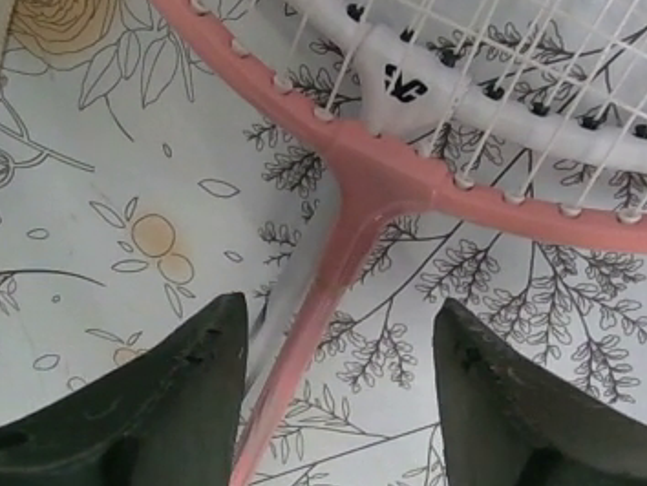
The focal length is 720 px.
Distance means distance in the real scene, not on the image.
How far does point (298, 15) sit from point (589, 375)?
0.100 metres

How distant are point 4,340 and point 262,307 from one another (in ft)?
0.289

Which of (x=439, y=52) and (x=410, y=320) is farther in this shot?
(x=410, y=320)

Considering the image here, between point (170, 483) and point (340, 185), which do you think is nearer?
point (170, 483)

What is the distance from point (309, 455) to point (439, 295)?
64mm

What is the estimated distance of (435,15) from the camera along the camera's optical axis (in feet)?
0.437

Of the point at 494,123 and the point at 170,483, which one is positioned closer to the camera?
the point at 170,483

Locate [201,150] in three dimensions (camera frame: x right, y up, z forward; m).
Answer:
(-0.028, 0.021, 0.163)

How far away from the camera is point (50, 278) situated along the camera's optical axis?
19.6cm

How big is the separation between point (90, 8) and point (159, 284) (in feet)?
0.226

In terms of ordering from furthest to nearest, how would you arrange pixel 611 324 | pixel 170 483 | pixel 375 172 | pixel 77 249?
pixel 77 249, pixel 611 324, pixel 375 172, pixel 170 483

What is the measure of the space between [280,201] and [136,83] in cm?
4.2

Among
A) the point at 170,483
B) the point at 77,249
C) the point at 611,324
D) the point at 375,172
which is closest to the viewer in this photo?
the point at 170,483

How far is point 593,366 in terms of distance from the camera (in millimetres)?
156

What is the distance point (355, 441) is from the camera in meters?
0.187

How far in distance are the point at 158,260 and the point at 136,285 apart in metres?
0.012

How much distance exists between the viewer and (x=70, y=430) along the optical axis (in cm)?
8.1

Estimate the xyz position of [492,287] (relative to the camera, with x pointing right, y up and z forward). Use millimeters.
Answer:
(37, -10, 155)

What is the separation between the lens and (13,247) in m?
0.195

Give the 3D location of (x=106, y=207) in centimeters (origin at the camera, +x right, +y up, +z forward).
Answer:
(-5.4, 0.9, 17.9)

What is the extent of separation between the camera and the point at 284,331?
0.178 metres

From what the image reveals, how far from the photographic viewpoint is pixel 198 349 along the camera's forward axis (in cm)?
11.2

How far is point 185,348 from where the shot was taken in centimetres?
11.3
